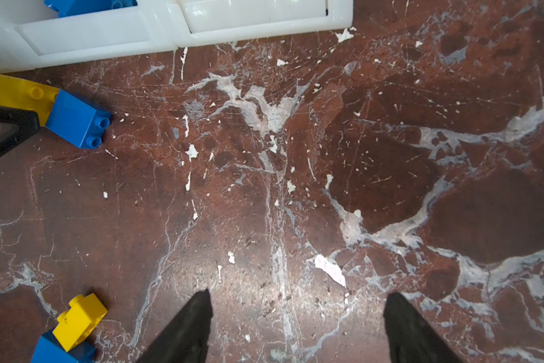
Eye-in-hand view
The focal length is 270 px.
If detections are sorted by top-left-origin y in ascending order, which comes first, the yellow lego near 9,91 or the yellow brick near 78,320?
the yellow lego

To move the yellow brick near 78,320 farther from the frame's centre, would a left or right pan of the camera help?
right

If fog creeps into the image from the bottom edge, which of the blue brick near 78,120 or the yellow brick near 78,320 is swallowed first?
the yellow brick

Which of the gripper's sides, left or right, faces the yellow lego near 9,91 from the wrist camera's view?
left

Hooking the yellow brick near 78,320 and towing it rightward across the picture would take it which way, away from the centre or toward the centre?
toward the centre

